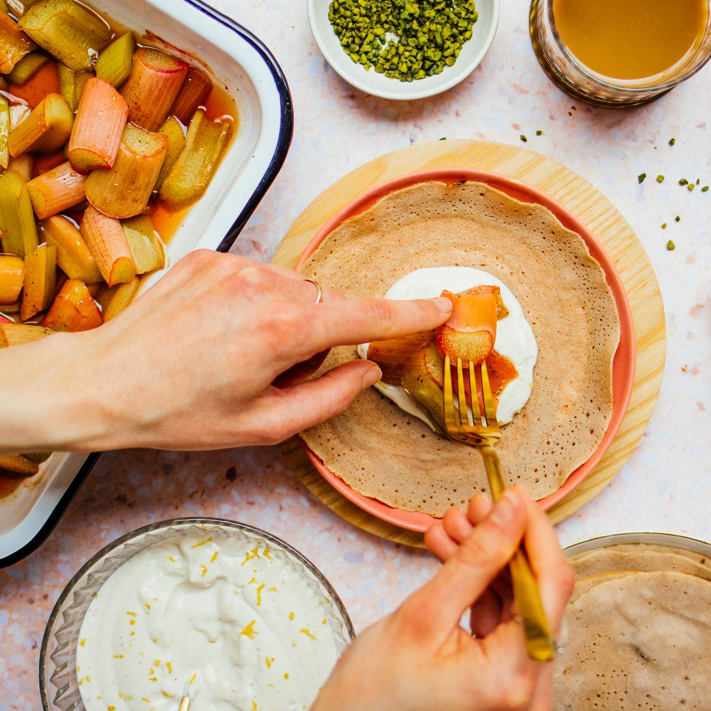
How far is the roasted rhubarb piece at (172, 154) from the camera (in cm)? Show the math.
Endpoints: (168, 118), (160, 188)
Actual size ≈ 3.8 cm
Size in pixels = sqrt((168 - 160)^2 + (188 - 118)^2) = 70 px
Focal length ≈ 1290 px
Depth = focal length * actual size / size in pixels = 1290 * 3.8 / 70 = 70.0 cm
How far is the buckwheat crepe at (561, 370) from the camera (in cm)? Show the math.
Endpoints: (438, 181), (438, 516)
Actual size ≈ 17.9 cm
Size in pixels = 516 - 181 = 335 px
Depth = focal length * actual size / size in pixels = 1290 * 17.9 / 335 = 68.9 cm
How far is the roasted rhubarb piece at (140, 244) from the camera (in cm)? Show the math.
Endpoints: (136, 215), (154, 271)
Actual size ≈ 3.2 cm
Size in pixels = sqrt((154 - 136)^2 + (271 - 215)^2) = 59 px
Depth = focal length * actual size / size in pixels = 1290 * 3.2 / 59 = 70.0 cm
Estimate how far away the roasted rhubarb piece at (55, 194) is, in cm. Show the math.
Endpoints: (31, 203), (85, 176)
Actual size ≈ 3.2 cm
Size in pixels = sqrt((85 - 31)^2 + (203 - 176)^2) = 60 px
Depth = focal length * actual size / size in pixels = 1290 * 3.2 / 60 = 68.8 cm
